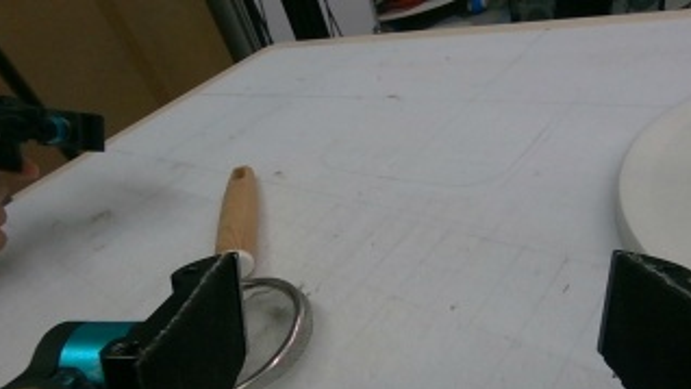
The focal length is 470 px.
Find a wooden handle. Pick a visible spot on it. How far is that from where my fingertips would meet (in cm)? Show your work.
Where the fingertips would meet: at (411, 287), depth ~ 11.2 cm
Wooden handle: at (237, 227), depth ~ 26.8 cm
Ahead = object depth - fingertip depth = 26.8 - 11.2 = 15.6 cm
Right of the fingertips ~ -8.6 cm
Down from the fingertips ~ -2.5 cm
Distance = sqrt(ahead**2 + right**2 + down**2) = sqrt(15.6**2 + (-8.6)**2 + (-2.5)**2) = 18.0 cm
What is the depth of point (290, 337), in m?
0.195
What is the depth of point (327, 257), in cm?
24.6
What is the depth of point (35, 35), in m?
1.512
